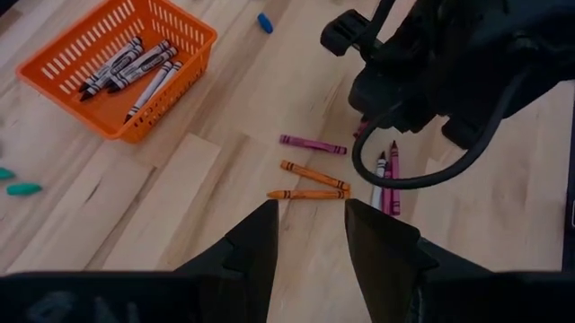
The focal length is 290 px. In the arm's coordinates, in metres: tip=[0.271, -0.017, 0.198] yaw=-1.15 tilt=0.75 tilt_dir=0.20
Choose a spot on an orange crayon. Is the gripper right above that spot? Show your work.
Orange crayon: pixel (304, 171)
Where the gripper would land: (262, 256)
Offset right in the image ~ 0.044 m
Offset up in the image ~ 0.090 m
Image right, in the arm's axes = (cos(yaw), sin(yaw)) = (cos(-1.15), sin(-1.15)) = (0.408, -0.913)
Image up, in the arm's axes = (-sin(yaw), cos(yaw)) = (0.913, 0.408)
Move = offset right * image right + offset up * image up = 0.044 * (0.408, -0.913) + 0.090 * (0.913, 0.408) = (0.100, -0.003) m
New position = tip + move = (0.271, -0.017) + (0.100, -0.003) = (0.371, -0.020) m
Length of the move = sqrt(0.100**2 + (-0.003)**2) = 0.100 m
Lined up (within 0.02 m)? 0.100 >= 0.02, so no
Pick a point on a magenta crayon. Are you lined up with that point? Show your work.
Magenta crayon: pixel (292, 140)
Where the gripper would land: (262, 256)
Offset right in the image ~ 0.029 m
Offset up in the image ~ 0.127 m
Image right, in the arm's axes = (cos(yaw), sin(yaw)) = (cos(-1.15), sin(-1.15)) = (0.408, -0.913)
Image up, in the arm's axes = (-sin(yaw), cos(yaw)) = (0.913, 0.408)
Move = offset right * image right + offset up * image up = 0.029 * (0.408, -0.913) + 0.127 * (0.913, 0.408) = (0.128, 0.025) m
New position = tip + move = (0.271, -0.017) + (0.128, 0.025) = (0.399, 0.008) m
Length of the move = sqrt(0.128**2 + 0.025**2) = 0.130 m
Lined up (within 0.02 m)? 0.130 >= 0.02, so no
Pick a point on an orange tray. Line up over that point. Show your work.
Orange tray: pixel (122, 19)
Where the gripper would land: (262, 256)
Offset right in the image ~ -0.164 m
Offset up in the image ~ 0.242 m
Image right, in the arm's axes = (cos(yaw), sin(yaw)) = (cos(-1.15), sin(-1.15)) = (0.408, -0.913)
Image up, in the arm's axes = (-sin(yaw), cos(yaw)) = (0.913, 0.408)
Move = offset right * image right + offset up * image up = -0.164 * (0.408, -0.913) + 0.242 * (0.913, 0.408) = (0.154, 0.248) m
New position = tip + move = (0.271, -0.017) + (0.154, 0.248) = (0.425, 0.231) m
Length of the move = sqrt(0.154**2 + 0.248**2) = 0.292 m
Lined up before the move (within 0.02 m)? 0.292 >= 0.02, so no
